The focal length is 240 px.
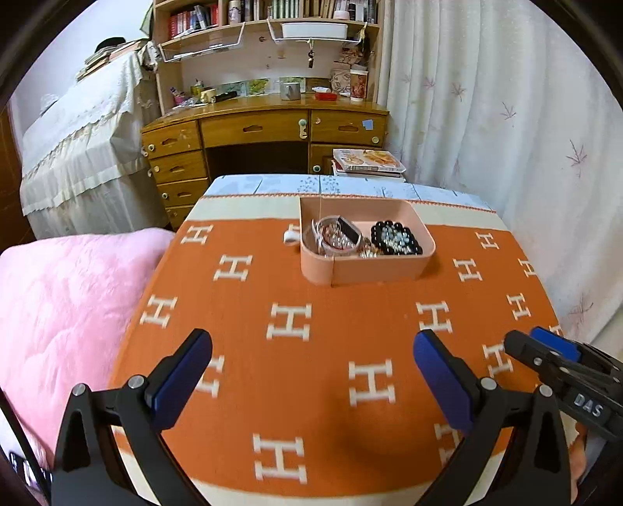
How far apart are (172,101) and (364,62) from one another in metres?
1.142

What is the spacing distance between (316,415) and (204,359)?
14.5 cm

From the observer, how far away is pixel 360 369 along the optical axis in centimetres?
22.3

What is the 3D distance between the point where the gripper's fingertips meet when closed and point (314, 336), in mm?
126

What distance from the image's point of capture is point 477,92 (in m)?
0.379

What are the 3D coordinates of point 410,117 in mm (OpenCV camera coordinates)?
(387, -566, 743)

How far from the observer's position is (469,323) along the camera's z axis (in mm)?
252

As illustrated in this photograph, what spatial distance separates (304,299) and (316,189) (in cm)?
26.0

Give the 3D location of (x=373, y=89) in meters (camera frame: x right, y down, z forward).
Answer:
(0.341, -0.936, 1.004)

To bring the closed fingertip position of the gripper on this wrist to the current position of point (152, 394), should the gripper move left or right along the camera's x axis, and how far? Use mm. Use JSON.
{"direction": "left", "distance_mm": 53}

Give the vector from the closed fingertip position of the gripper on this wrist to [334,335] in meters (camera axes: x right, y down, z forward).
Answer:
(0.026, 0.043, 0.120)

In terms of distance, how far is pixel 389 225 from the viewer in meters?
0.361

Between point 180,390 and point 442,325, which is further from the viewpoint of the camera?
point 442,325

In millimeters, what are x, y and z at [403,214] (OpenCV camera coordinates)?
(153, -81, 365)

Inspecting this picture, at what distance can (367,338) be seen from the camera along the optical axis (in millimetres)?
247

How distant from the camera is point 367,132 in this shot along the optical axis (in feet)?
3.047

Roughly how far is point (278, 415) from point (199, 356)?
14.1cm

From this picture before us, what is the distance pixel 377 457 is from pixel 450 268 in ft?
0.909

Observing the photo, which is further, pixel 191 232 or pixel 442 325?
pixel 191 232

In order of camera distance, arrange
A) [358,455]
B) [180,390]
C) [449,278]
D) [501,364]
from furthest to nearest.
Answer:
[449,278]
[501,364]
[358,455]
[180,390]

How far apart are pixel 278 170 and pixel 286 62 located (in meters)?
0.716

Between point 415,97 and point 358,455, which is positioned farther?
point 415,97

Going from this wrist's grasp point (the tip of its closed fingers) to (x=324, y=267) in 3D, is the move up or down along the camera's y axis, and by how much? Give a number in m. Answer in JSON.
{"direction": "up", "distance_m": 0.030}

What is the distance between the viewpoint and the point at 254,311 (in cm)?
26.9

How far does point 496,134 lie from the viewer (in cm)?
39.2

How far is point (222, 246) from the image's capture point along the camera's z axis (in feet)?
1.122

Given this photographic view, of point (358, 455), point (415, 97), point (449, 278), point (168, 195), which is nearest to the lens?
point (358, 455)
